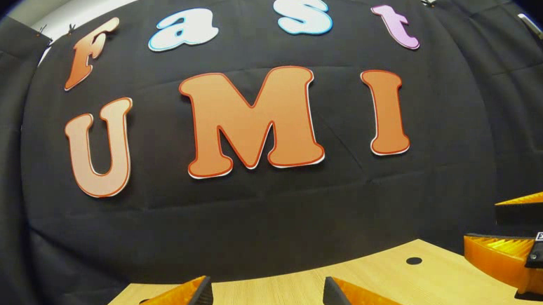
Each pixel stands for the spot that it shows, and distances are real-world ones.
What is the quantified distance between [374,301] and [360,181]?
62.5cm

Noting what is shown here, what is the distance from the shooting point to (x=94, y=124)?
0.60 meters

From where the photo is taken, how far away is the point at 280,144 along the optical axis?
0.64 meters

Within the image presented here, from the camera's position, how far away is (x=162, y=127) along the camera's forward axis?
24.41 inches

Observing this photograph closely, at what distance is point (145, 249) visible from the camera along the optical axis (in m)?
0.60

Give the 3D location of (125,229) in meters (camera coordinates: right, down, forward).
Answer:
(-0.492, 0.274, 0.592)

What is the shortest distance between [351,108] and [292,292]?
0.67 metres

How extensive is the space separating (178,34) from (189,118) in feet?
1.26

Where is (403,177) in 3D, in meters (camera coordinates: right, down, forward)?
(0.463, 0.085, 0.688)

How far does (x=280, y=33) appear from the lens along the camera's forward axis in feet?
2.19

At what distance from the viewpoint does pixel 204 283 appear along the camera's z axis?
0.12 m

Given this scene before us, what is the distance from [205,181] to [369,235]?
1.941 feet

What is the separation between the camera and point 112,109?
59.9 cm

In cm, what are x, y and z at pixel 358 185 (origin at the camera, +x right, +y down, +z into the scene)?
(28.0, 11.4, 67.8)

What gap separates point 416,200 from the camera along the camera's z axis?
699 millimetres

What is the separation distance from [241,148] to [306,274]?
53.1 centimetres

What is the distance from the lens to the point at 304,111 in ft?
2.12
